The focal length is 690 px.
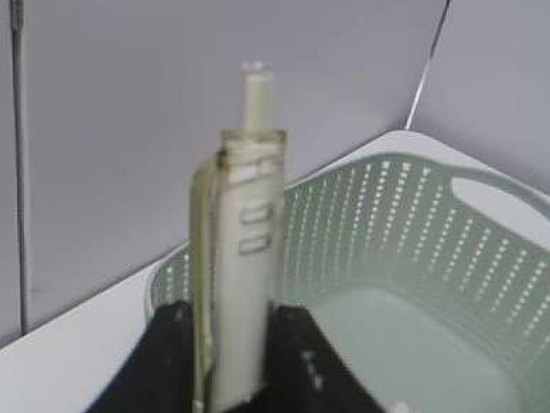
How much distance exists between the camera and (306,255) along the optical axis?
1.298ft

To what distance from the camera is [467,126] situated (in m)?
0.62

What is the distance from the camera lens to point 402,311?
0.44m

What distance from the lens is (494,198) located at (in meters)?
0.56

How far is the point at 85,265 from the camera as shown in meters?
0.38

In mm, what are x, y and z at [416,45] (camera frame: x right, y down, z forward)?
(116, -132, 580)

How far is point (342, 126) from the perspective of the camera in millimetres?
548

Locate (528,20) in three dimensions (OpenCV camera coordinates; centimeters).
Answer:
(19.5, -14.4, 55.4)

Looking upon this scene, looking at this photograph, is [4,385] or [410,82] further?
[410,82]

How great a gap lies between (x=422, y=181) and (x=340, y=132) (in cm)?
14.9

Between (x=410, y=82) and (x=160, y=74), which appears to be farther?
(x=410, y=82)

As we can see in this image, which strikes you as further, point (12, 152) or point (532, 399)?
point (532, 399)

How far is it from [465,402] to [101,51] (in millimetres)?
264

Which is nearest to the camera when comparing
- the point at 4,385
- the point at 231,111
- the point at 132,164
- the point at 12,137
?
the point at 12,137

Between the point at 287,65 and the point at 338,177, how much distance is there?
0.327 ft

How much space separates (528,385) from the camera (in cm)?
39.5

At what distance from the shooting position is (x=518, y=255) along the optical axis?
15.38 inches

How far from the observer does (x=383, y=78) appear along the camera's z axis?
0.56 meters

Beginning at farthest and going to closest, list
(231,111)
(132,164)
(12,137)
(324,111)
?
(324,111), (231,111), (132,164), (12,137)

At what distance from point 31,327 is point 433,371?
22.3 centimetres

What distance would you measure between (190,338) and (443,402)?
313 millimetres

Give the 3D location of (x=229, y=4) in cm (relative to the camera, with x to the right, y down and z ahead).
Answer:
(-2.4, -10.9, 37.0)

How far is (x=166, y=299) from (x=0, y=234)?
3.54 inches
